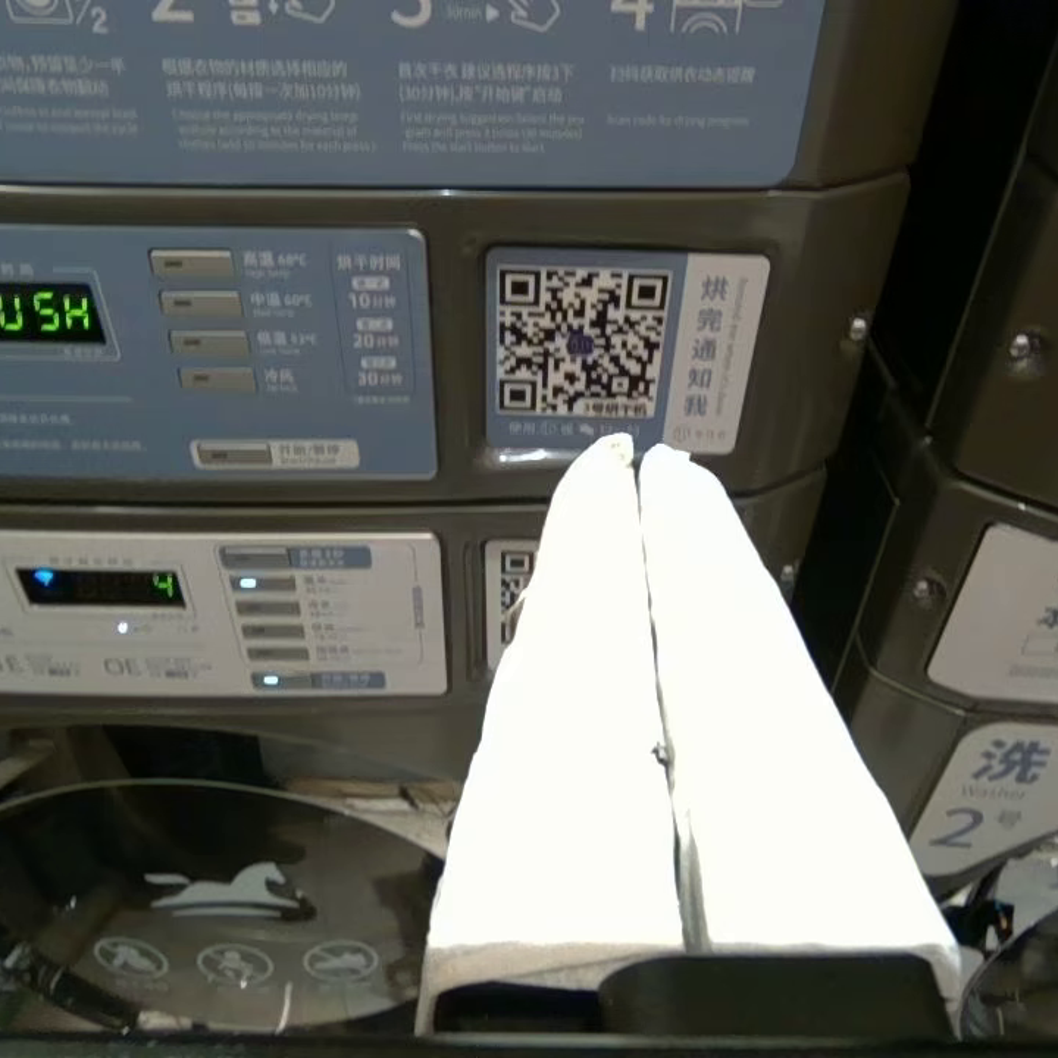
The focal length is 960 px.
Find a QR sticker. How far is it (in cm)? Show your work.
Pixel: (576, 313)
Edge pixels: (498, 343), (664, 343)
Apparent span = 664 - 498 = 166 px
True span: about 6.1 cm
Depth = focal length * true span / apparent span = 960 * 6.1 / 166 = 35.3 cm
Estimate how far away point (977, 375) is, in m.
0.397
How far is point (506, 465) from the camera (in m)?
0.388
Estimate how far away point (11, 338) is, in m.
0.337
